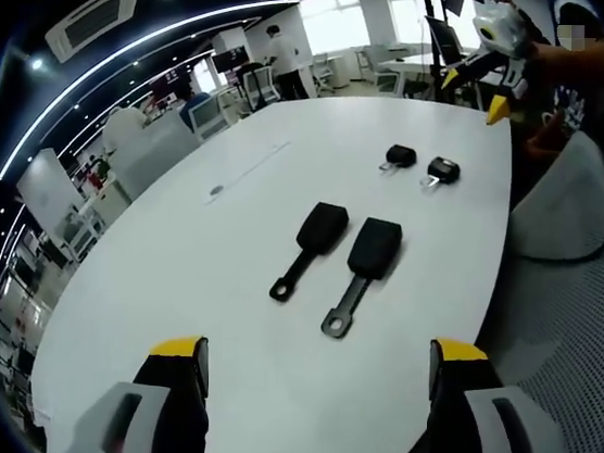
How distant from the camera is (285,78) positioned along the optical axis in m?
2.784

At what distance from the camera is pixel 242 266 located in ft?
1.132

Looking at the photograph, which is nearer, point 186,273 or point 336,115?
point 186,273

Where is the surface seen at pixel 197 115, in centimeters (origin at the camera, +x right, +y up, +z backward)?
(-111.7, 116.3, -205.5)

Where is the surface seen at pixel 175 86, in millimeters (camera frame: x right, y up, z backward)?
(-1681, 1825, -2279)

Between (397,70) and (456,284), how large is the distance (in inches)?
89.98

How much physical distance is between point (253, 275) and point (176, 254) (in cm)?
21.6

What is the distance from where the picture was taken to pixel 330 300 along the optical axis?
0.857ft

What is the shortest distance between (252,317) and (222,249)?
0.157 meters

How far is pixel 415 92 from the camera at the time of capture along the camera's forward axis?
187.4cm

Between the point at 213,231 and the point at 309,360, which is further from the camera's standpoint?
the point at 213,231

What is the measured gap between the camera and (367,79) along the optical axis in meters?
3.519

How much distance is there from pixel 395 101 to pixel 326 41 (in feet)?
13.858

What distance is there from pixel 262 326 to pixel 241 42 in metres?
5.858

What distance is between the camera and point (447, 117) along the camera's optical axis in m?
0.505

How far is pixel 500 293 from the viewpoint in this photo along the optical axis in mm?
188

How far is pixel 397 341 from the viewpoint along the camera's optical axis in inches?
7.92

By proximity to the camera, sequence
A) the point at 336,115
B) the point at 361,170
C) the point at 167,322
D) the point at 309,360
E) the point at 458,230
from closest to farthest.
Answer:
the point at 309,360 < the point at 458,230 < the point at 167,322 < the point at 361,170 < the point at 336,115

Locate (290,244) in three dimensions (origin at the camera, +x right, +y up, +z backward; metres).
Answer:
(-0.017, -0.028, -0.346)

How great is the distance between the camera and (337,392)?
18.3cm

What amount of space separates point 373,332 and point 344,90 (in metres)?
4.050

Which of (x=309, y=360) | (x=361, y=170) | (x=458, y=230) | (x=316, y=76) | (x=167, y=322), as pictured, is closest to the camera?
(x=309, y=360)

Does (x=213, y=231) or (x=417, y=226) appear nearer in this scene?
(x=417, y=226)
